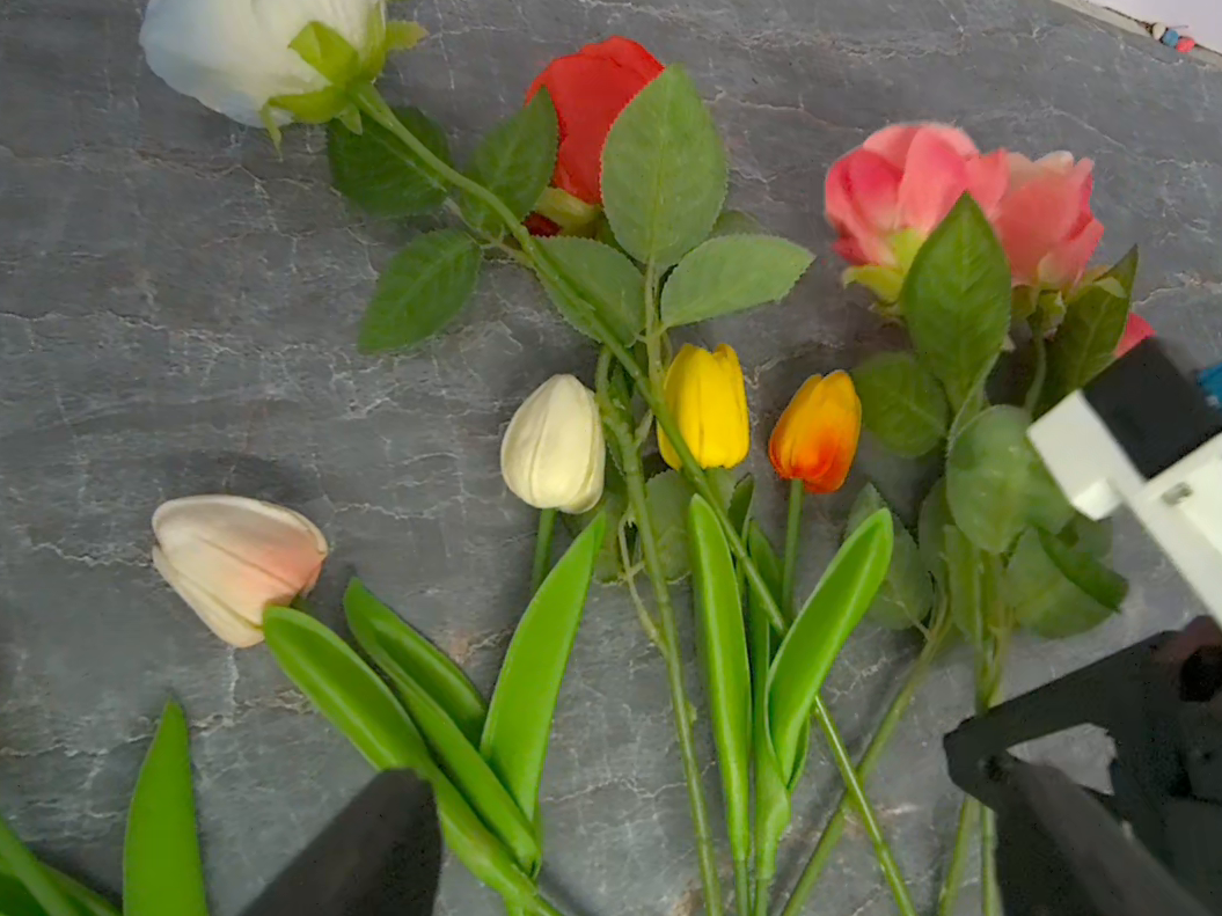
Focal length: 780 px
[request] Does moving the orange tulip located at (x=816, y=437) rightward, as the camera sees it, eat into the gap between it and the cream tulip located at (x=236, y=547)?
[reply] no
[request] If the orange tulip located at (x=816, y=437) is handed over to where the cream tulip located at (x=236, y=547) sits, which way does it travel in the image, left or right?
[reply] left
